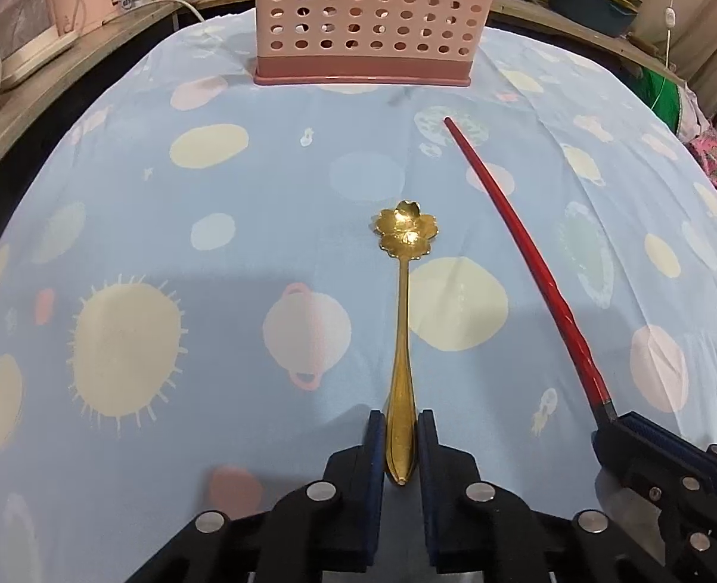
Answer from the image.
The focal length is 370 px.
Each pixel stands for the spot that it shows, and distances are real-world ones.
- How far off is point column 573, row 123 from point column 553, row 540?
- approx. 32.0 centimeters
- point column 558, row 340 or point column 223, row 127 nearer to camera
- point column 558, row 340
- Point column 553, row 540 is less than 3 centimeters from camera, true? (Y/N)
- N
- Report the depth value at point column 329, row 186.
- approx. 18.6 centimeters
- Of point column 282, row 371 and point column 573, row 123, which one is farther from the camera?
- point column 573, row 123
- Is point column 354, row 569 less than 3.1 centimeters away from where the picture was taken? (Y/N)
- N
